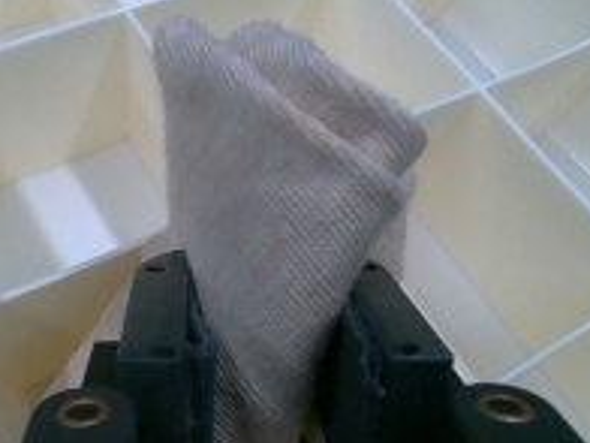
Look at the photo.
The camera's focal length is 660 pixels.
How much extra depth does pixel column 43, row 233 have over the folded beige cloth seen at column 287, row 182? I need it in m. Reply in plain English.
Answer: The range offset of pixel column 43, row 233 beyond the folded beige cloth seen at column 287, row 182 is 0.092 meters.
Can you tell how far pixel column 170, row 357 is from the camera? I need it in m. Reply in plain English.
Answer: The depth of pixel column 170, row 357 is 0.070 meters.
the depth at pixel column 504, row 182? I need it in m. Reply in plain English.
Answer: Looking through the camera, pixel column 504, row 182 is about 0.168 meters away.
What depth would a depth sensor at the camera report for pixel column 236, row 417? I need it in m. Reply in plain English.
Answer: From the lens, pixel column 236, row 417 is about 0.084 meters away.
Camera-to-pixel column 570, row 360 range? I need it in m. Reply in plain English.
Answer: Along the camera's viewing axis, pixel column 570, row 360 is 0.169 meters out.
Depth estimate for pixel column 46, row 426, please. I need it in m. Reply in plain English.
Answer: The depth at pixel column 46, row 426 is 0.060 meters.
